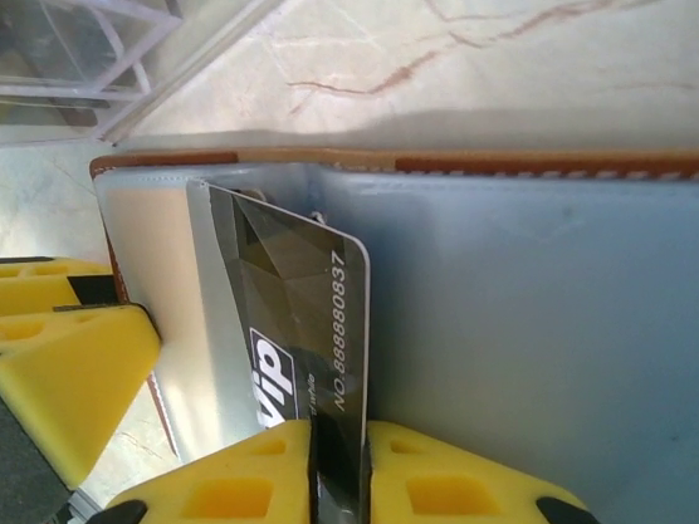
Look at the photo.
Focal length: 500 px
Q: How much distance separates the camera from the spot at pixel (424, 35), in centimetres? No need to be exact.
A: Around 7 cm
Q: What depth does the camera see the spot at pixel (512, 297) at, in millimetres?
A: Around 71 mm
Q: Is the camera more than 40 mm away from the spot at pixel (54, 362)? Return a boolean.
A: True
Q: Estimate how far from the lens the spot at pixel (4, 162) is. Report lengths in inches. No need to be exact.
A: Around 8 in
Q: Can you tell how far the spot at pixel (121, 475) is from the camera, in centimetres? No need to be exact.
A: Around 25 cm
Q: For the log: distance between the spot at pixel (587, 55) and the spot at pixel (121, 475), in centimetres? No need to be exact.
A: Around 27 cm
